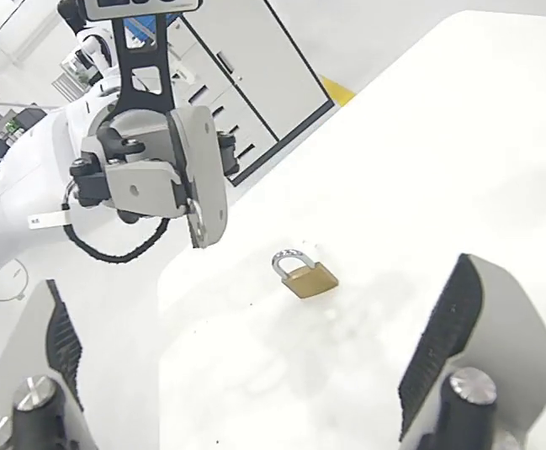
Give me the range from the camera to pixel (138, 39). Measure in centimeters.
roughly 26.0 centimeters
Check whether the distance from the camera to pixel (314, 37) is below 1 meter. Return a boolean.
false
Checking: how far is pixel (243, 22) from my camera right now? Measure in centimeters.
roughly 188.6 centimeters
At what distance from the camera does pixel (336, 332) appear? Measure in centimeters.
roughly 35.2 centimeters
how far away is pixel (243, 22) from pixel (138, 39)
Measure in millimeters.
roughly 1815 millimeters
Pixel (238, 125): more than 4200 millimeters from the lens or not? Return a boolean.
false
